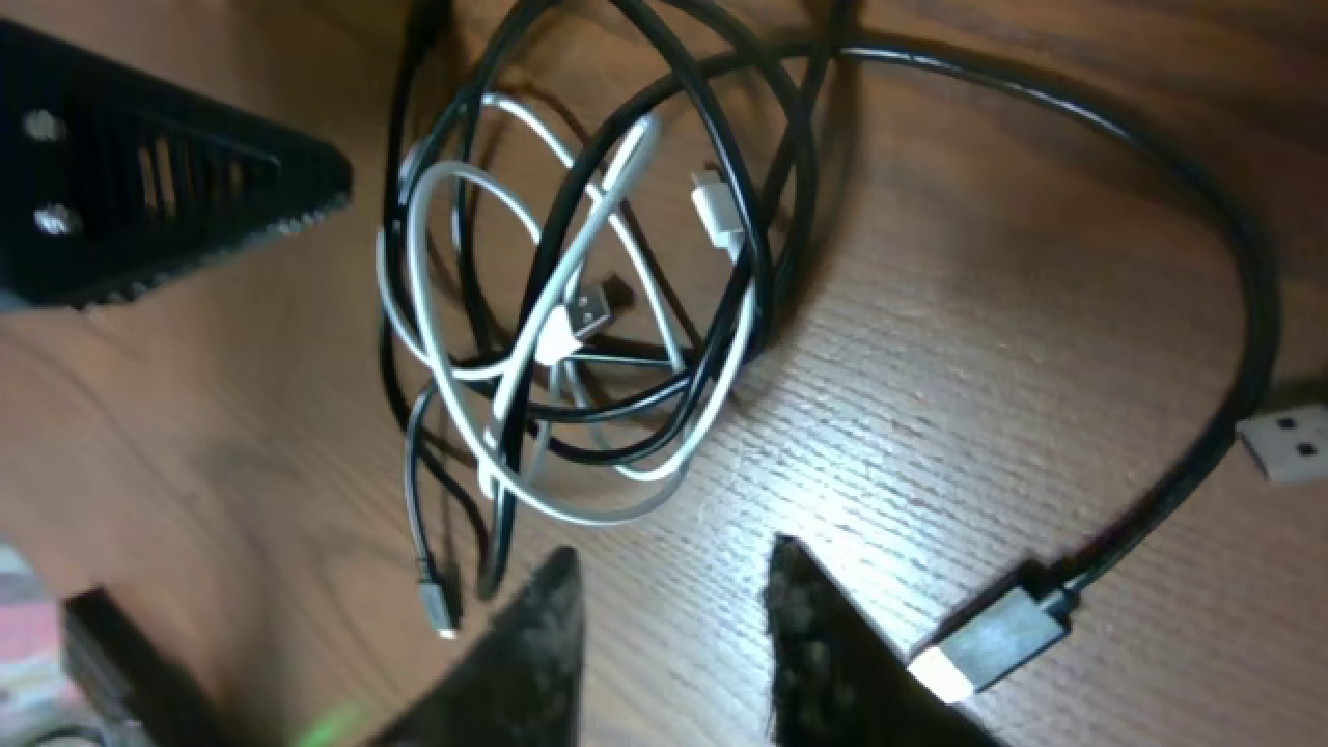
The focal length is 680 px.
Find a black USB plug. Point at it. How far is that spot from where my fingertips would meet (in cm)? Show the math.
Where the fingertips would meet: at (656, 618), depth: about 9.5 cm
Black USB plug: at (1011, 623), depth: about 15.3 cm
Ahead = object depth - fingertip depth = 15.3 - 9.5 = 5.8 cm
Right of the fingertips: about 8.1 cm
Down from the fingertips: about 2.3 cm
Distance = sqrt(ahead^2 + right^2 + down^2) = sqrt(5.8^2 + 8.1^2 + 2.3^2) = 10.2 cm
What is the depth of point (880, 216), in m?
0.155
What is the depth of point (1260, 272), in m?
0.121
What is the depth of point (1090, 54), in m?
0.130
